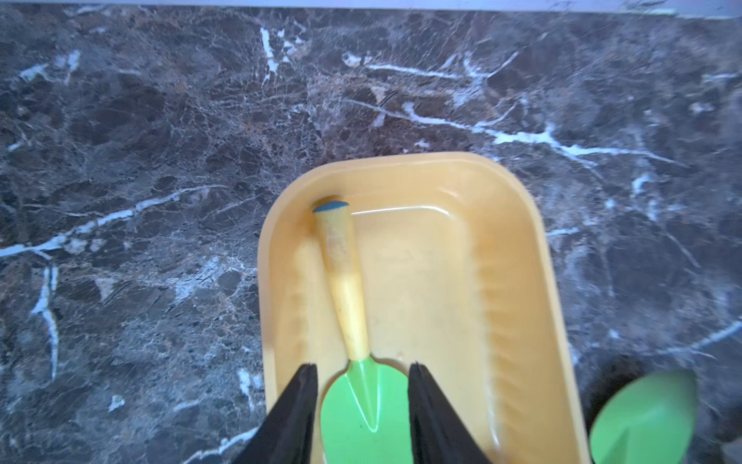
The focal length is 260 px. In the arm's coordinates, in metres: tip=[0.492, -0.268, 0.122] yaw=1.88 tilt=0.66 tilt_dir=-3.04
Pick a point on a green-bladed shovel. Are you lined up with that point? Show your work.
Green-bladed shovel: at (364, 414)
Spot straight below the gripper: (343, 331)
Offset right in the image ≈ 0.016 m
Offset up in the image ≈ -0.055 m
Image right, in the arm's axes = (cos(yaw), sin(yaw)) = (cos(1.88), sin(1.88)) = (-0.304, 0.953)
Image up, in the arm's axes = (-sin(yaw), cos(yaw)) = (-0.953, -0.304)
Move = offset right * image right + offset up * image up = 0.016 * (-0.304, 0.953) + (-0.055) * (-0.953, -0.304) = (0.048, 0.032) m
New position = tip + move = (0.492, -0.268) + (0.048, 0.032) = (0.540, -0.236) m
Distance to move = sqrt(0.048^2 + 0.032^2) = 0.058 m
Lined up (within 0.02 m)? 0.058 >= 0.02, so no
